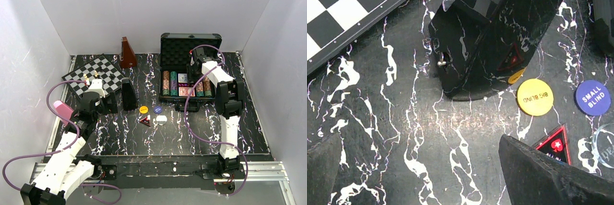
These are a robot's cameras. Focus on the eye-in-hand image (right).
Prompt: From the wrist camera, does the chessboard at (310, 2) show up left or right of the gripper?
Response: left

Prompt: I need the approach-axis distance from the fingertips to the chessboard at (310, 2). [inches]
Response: 8.8 in

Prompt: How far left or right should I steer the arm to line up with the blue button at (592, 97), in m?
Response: 0.223 m to the right

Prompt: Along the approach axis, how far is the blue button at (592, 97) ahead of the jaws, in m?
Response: 0.156 m

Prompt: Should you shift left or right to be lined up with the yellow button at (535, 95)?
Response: right

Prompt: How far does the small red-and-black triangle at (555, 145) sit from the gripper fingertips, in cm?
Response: 24.9 cm

